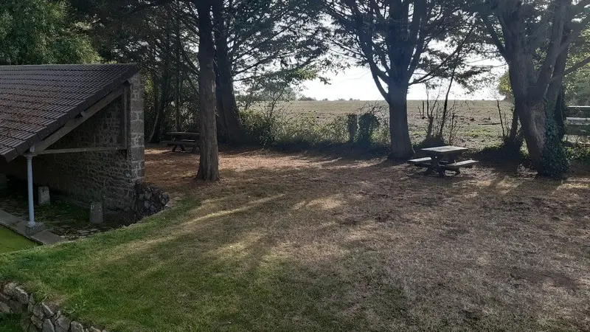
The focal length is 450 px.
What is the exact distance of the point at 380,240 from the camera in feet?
20.0

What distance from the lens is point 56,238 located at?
7945 mm

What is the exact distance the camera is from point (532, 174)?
10.9 meters

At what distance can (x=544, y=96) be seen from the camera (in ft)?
35.9

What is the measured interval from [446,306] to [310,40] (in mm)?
10808

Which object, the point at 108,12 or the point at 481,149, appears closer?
the point at 108,12

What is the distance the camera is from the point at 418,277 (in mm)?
4848

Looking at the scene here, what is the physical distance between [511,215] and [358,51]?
7132 millimetres

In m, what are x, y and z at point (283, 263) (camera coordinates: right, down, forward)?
(-0.13, 1.15, 5.25)

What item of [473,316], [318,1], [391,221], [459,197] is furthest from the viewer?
[318,1]

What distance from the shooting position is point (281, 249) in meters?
5.75

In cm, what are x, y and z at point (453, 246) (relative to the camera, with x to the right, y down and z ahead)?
(208, 105, 584)

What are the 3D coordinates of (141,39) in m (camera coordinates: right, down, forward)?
(-5.49, -4.54, 16.02)

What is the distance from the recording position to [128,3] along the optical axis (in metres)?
9.55

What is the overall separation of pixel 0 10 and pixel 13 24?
87cm

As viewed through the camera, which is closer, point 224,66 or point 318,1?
point 318,1

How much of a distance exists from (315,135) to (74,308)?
40.8 feet

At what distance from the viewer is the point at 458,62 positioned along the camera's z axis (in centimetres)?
1293

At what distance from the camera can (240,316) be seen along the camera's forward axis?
13.5ft

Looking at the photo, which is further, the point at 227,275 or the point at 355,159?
the point at 355,159

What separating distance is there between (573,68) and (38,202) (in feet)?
41.9

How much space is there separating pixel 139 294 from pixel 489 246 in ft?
14.2

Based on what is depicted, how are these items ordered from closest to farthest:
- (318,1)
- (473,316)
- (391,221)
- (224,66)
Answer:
(473,316) < (391,221) < (318,1) < (224,66)
